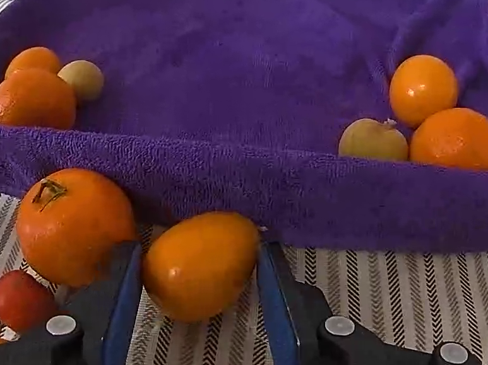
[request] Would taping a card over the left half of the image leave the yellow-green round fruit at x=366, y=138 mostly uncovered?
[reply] Yes.
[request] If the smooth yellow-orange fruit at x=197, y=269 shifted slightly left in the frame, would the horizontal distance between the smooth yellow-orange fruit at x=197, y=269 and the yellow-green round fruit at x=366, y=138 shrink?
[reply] No.
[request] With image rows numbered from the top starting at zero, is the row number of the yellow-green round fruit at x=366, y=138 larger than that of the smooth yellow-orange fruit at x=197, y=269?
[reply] No.
